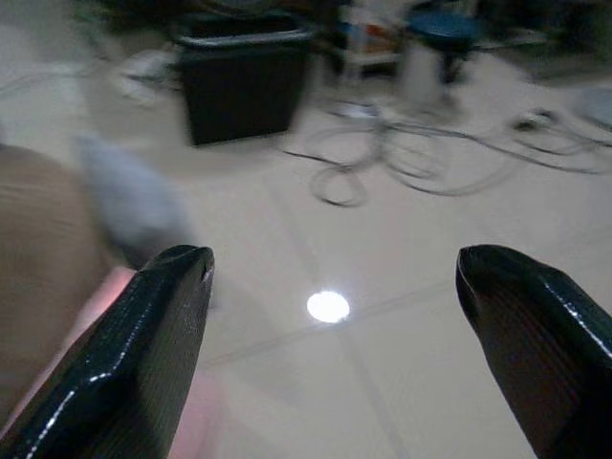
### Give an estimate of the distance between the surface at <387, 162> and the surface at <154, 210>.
88.1 centimetres

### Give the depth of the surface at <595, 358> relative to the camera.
6.7 centimetres

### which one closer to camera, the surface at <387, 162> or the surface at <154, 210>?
the surface at <154, 210>

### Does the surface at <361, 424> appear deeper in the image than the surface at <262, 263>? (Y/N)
N

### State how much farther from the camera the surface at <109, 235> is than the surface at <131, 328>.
59.2 centimetres

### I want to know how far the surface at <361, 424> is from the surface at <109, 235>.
58.8 centimetres

